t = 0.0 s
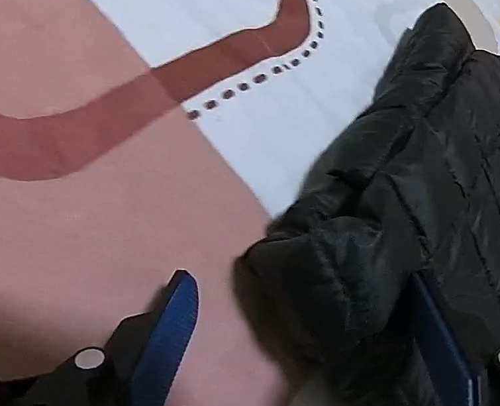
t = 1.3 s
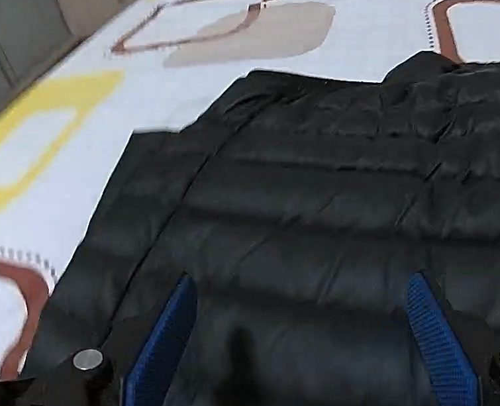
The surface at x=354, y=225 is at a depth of 17.1 cm.
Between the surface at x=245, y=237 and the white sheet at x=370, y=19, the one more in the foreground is the surface at x=245, y=237.
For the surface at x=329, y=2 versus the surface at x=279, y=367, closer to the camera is the surface at x=279, y=367.
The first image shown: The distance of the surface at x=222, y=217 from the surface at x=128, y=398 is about 8.4 cm.
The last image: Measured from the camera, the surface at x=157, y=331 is 9.0 cm away.
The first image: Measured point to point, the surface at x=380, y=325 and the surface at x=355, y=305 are 1.0 cm apart.
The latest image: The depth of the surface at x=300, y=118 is 23.4 cm.
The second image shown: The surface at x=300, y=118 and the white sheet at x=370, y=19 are 28.0 cm apart.
